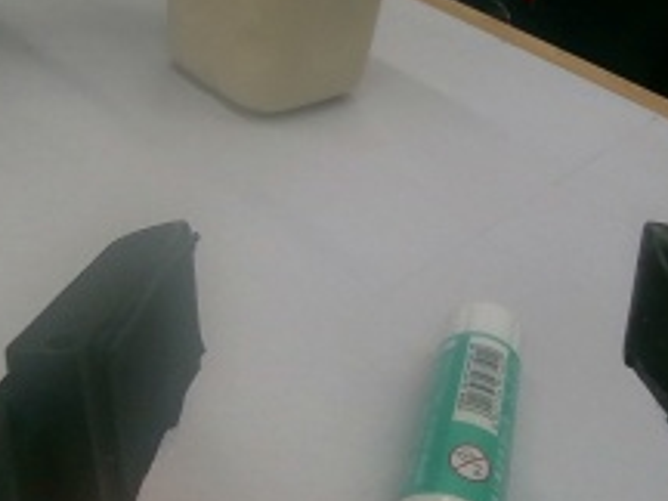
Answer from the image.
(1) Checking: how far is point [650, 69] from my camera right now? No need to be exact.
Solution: 157cm
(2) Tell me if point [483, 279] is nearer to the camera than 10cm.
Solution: no
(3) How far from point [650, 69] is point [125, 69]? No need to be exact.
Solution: 154cm
